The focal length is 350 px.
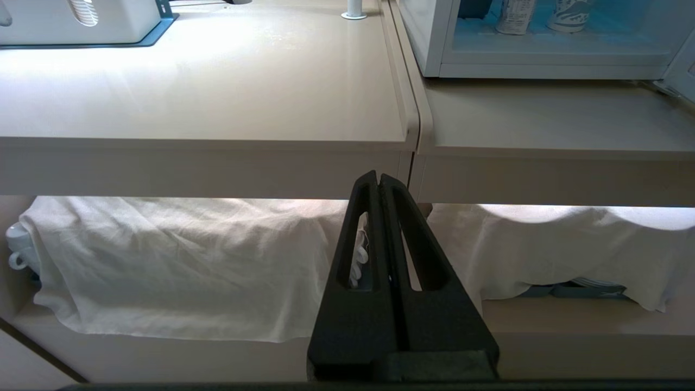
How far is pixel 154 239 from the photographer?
74.6 centimetres

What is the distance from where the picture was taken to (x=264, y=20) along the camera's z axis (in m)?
0.764

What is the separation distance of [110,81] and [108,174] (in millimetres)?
167

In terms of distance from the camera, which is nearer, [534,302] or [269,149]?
[269,149]

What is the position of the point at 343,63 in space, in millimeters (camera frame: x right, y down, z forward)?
(-4, -227, 592)

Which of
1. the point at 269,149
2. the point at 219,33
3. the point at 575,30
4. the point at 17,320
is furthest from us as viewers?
the point at 17,320

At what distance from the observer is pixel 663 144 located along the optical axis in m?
0.430

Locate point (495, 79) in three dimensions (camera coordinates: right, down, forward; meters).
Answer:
(0.231, -0.188, 0.550)

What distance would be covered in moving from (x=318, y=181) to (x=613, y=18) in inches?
22.05

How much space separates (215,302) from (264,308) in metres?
0.109

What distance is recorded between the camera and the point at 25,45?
0.634 metres

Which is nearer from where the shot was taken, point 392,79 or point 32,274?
point 392,79

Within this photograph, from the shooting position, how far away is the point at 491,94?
51.3 cm

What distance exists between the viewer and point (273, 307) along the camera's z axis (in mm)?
772

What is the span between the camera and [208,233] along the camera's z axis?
2.429 ft

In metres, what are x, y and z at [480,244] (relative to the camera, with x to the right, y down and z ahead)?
(0.275, 0.091, 0.731)

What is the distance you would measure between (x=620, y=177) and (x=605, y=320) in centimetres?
51.8

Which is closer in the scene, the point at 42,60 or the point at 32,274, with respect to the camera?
the point at 42,60

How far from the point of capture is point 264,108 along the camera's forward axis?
1.551ft

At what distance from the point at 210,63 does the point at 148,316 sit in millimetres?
565

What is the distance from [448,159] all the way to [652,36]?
15.27 inches

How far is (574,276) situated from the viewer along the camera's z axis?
75.8 centimetres

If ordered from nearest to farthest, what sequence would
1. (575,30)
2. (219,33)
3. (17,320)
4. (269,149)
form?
(269,149), (575,30), (219,33), (17,320)
